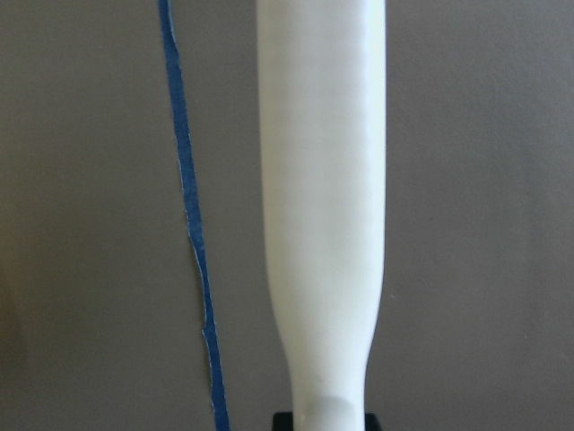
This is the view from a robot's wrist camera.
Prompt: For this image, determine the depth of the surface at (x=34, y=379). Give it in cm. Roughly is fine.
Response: 30 centimetres

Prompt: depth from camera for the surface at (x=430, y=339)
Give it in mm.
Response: 266 millimetres

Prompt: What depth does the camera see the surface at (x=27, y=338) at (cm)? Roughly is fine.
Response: 30 centimetres

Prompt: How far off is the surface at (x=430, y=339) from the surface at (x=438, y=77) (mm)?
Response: 164 millimetres

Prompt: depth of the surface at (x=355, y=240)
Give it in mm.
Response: 108 millimetres

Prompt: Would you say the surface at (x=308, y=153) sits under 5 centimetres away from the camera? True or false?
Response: false

